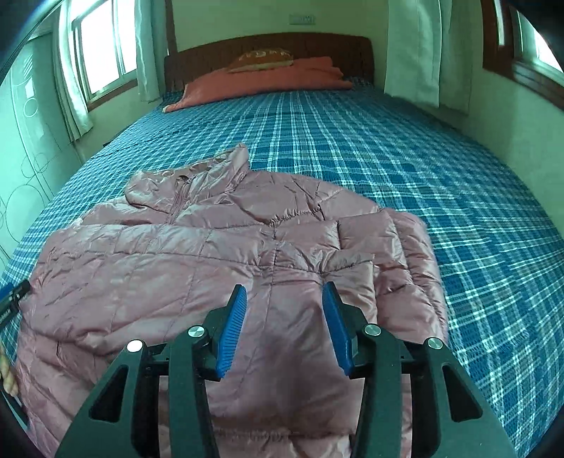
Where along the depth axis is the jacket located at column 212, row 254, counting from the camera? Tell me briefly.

Around 0.171 m.

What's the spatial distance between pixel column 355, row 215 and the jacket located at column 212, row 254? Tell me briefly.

Close to 0.142 m.

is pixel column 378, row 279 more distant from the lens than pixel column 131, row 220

No

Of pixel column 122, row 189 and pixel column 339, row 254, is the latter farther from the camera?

No

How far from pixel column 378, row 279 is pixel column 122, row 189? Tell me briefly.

Estimated: 0.456 m.

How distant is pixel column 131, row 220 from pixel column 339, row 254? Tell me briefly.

~0.248 m

